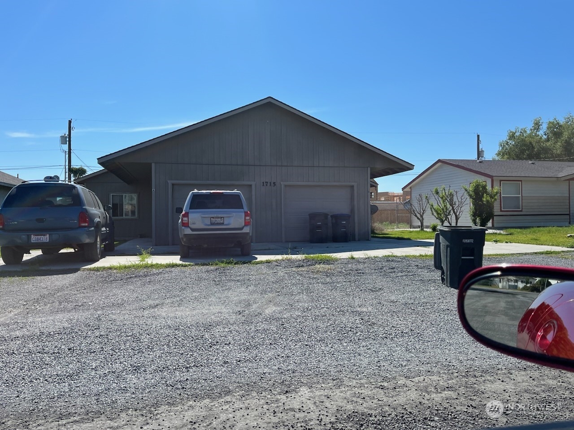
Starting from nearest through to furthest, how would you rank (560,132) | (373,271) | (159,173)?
(373,271) → (159,173) → (560,132)

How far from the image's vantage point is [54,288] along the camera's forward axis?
7.82 m

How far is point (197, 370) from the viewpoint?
3.83m

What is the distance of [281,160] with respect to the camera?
17.1 m

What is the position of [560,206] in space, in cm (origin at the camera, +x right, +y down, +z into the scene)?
(1576, -48, 2697)

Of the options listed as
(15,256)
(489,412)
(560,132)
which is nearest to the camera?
(489,412)

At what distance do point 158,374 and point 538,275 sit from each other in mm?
3009

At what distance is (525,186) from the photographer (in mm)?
26328

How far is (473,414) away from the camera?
9.93ft

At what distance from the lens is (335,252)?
13016 mm

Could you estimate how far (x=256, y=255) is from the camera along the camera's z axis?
12.5 metres

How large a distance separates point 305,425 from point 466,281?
4.87ft

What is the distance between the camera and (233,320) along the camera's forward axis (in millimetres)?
5453

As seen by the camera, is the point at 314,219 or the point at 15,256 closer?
the point at 15,256

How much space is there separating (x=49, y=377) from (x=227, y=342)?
5.14 ft

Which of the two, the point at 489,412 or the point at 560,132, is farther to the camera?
the point at 560,132

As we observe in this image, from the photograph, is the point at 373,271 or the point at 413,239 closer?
the point at 373,271

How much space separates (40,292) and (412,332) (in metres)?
5.79

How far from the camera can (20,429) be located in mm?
2848

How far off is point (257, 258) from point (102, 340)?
700 centimetres

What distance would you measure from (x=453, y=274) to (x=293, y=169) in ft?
33.4

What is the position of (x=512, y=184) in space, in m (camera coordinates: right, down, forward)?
(12.67, -1.70, 26.30)

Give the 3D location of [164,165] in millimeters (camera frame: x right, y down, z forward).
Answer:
(-4197, -1680, 16031)
